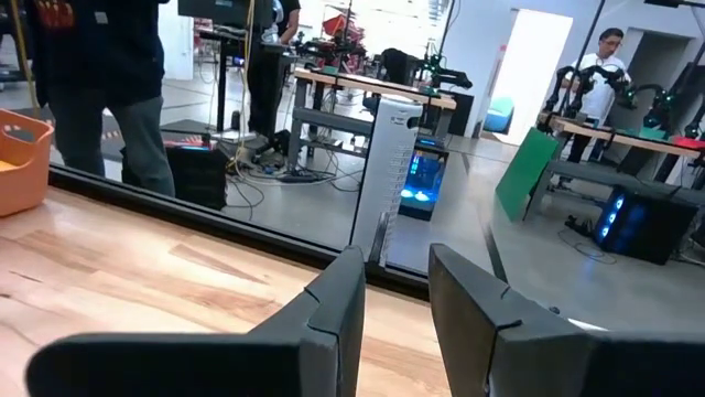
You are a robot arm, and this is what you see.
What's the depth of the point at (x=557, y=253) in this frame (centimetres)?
259.2
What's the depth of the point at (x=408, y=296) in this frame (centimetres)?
33.9
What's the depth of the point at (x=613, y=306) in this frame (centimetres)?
204.9
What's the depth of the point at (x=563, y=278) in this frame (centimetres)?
224.9
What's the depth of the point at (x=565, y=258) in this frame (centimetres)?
253.5
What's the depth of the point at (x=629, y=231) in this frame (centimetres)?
268.4
